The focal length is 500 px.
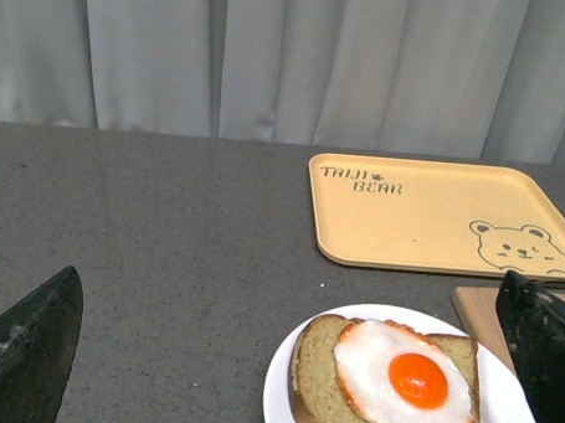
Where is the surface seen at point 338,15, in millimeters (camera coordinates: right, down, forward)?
(72, -254, 641)

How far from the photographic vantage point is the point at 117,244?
51.8 cm

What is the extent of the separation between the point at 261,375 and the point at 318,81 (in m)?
0.432

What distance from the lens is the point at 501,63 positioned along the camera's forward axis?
68.5cm

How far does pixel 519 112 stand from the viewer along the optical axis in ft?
2.450

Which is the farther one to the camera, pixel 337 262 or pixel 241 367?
pixel 337 262

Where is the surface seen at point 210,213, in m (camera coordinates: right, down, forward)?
(-0.086, 0.003, 0.584)

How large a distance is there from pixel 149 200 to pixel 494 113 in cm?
52.0

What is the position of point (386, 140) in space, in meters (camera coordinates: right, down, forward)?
(0.155, -0.106, 0.753)

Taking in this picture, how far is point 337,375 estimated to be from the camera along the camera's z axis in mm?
340

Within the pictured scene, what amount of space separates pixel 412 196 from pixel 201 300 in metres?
0.330

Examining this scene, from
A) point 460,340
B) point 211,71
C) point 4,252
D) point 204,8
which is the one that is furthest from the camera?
point 211,71

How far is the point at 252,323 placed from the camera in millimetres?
451

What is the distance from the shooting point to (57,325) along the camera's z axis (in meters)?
0.083

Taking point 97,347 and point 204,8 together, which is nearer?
point 97,347

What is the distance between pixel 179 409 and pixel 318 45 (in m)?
0.491

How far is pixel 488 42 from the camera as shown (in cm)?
66.5

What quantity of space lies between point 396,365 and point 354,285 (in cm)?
16.4

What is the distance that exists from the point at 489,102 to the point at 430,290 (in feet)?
1.126

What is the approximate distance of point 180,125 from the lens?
73.2 centimetres

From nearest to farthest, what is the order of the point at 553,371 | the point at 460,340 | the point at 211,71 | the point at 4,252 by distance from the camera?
the point at 553,371 → the point at 460,340 → the point at 4,252 → the point at 211,71

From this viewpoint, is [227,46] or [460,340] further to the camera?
[227,46]

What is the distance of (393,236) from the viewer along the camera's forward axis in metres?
0.583
